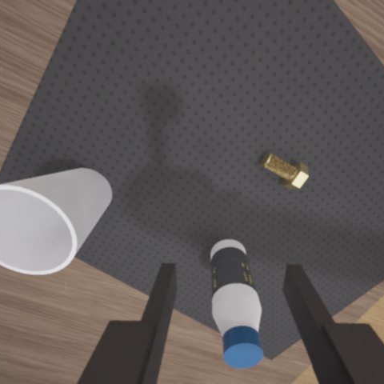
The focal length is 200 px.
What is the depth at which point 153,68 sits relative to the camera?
187mm

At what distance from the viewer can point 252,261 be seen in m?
0.258

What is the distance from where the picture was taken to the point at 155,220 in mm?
246

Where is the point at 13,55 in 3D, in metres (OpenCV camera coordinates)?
(-0.155, -0.120, 0.194)

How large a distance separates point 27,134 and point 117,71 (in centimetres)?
11.2

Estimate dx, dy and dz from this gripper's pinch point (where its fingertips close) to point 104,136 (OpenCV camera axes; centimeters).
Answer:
(-11.0, -10.6, 9.4)

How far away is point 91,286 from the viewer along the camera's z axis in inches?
11.48

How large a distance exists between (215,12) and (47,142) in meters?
0.200

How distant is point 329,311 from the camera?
0.282m

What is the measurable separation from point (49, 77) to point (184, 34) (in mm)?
128

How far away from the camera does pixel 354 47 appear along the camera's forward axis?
0.166 meters

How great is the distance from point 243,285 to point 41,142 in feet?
0.802

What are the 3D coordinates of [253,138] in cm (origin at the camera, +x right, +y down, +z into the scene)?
(6.4, -5.6, 20.1)

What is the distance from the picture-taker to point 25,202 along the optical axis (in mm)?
194

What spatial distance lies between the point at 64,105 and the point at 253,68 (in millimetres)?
180

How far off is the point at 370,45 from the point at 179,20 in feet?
0.558

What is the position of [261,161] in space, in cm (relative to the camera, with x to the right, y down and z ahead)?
(7.6, -3.2, 21.0)

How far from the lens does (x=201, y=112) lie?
7.75 inches

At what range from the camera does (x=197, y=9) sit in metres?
0.168
